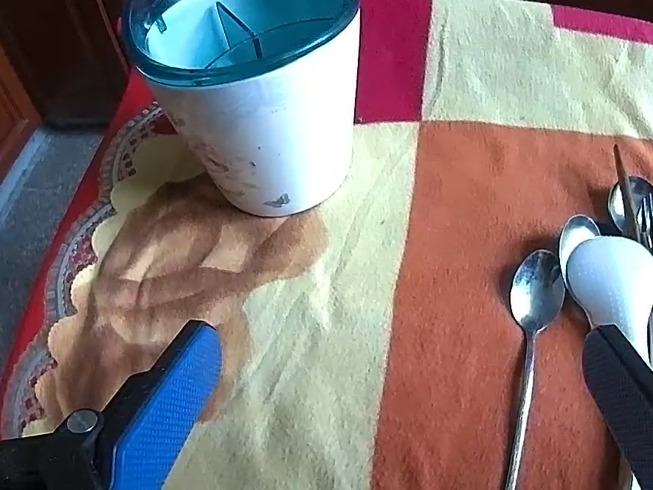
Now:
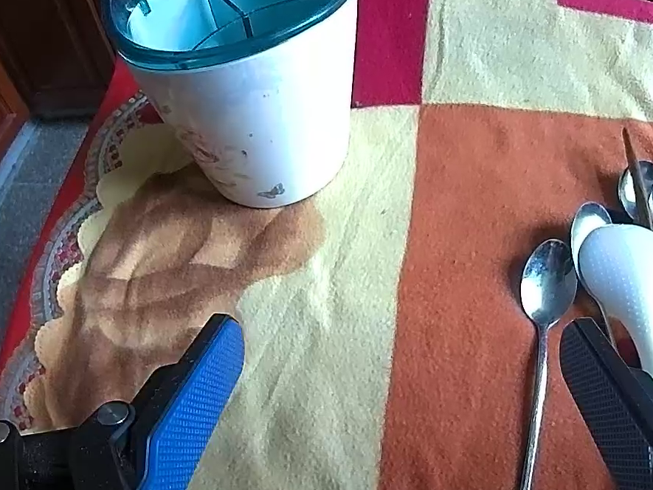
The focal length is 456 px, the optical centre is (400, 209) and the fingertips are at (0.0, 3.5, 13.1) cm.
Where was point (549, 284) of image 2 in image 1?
[537, 292]
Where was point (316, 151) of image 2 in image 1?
[321, 164]
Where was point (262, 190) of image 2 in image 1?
[268, 199]
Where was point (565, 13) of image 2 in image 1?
[561, 34]
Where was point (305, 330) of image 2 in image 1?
[307, 331]
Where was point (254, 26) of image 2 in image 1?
[263, 47]
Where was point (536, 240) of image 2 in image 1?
[526, 250]
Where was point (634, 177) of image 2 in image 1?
[623, 191]
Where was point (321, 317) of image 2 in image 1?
[321, 319]
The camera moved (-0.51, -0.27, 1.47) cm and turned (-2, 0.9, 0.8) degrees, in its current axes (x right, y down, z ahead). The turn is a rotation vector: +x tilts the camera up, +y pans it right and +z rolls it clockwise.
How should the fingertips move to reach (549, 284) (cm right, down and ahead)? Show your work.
Same point in image 1: (537, 292)
Lens distortion: small
Without the rotation = (537, 292) rotated by (2, -0.9, -0.8) degrees = (530, 273)
Disparity in x = 530 - 549 = -19 px
Pixels from centre = 530 - 400 = 130 px
Depth = (focal length * move right - pixels from centre * move ahead) / disparity = (456 * (-0.51) - 130 * 1.47) / (-19) = (-232.56 - 191.1) / (-19) = -423.66 / (-19) = 22.3 cm
Right of the camera ≈ 7.6 cm
Down from the camera ≈ 3.8 cm
Offset = (right, down, depth) - fingertips = (7.6, 3.8, 22.3) - (0.0, 3.5, 13.1) = (7.6, 0.3, 9.2) cm
Between the fingers? no
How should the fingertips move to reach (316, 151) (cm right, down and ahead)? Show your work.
Same point in image 1: (321, 164)
Lens distortion: small
Without the rotation = (321, 164) rotated by (2, -0.9, -0.8) degrees = (313, 149)
Disparity in x = 313 - 316 = -3 px, too small to triangulate
Depth by eye ≈ 23.0 cm
Right of the camera = (x - centre x) * depth / focal length = (316 - 400) * 23.0 / 456 = -4.2 cm
Down from the camera = (y - centre y) * depth / focal length = (151 - 209) * 23.0 / 456 = -2.9 cm
Offset = (right, down, depth) - fingertips = (-4.2, -2.9, 23.0) - (0.0, 3.5, 13.1) = (-4.2, -6.4, 9.9) cm
Between the fingers? no
